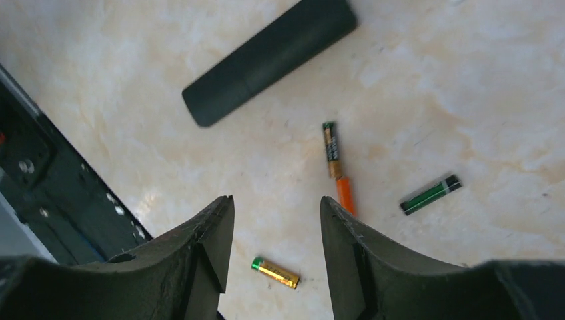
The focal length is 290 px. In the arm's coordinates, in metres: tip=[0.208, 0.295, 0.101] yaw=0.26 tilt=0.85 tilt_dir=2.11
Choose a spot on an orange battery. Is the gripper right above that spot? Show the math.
Orange battery: pixel (342, 183)
Going straight down, the gripper lands at: (308, 180)
Offset right in the image ≈ 0.027 m
Offset up in the image ≈ 0.001 m
Image right, in the arm's axes = (cos(yaw), sin(yaw)) = (cos(0.26), sin(0.26)) = (0.966, 0.257)
Image up, in the arm's axes = (-sin(yaw), cos(yaw)) = (-0.257, 0.966)
Move = offset right · image right + offset up · image up = 0.027 · (0.966, 0.257) + 0.001 · (-0.257, 0.966) = (0.026, 0.008) m
New position = tip + move = (0.208, 0.295) + (0.026, 0.008) = (0.234, 0.303) m
Length of the move = √(0.026² + 0.008²) = 0.027 m
Lined up (within 0.02 m)? 0.027 ≥ 0.02, so no
